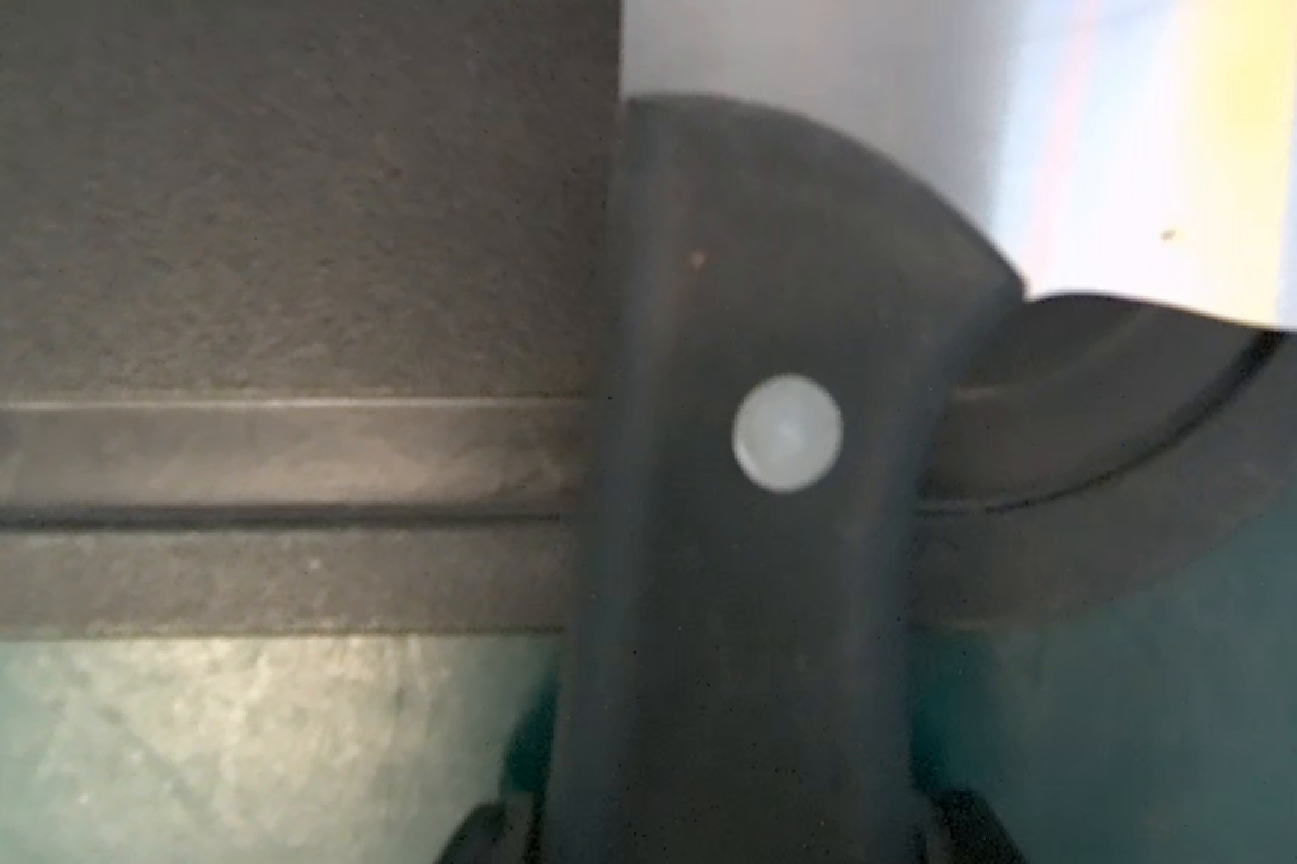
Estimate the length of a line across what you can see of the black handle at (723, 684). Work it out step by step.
Physical size ~ 2.6 cm
Edge pixels: (565, 667), (906, 704)
Apparent size = sqrt((906 - 565)**2 + (704 - 667)**2) = 343 px
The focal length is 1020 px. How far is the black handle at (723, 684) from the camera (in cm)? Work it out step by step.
Distance = focal length * physical size / apparent size = 1020 * 2.6 / 343 = 7.7 cm
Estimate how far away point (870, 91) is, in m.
0.081
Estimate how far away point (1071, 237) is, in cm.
8.3
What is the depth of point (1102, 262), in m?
0.085
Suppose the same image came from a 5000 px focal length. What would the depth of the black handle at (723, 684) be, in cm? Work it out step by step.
Distance = focal length * physical size / apparent size = 5000 * 2.6 / 343 = 37.9 cm
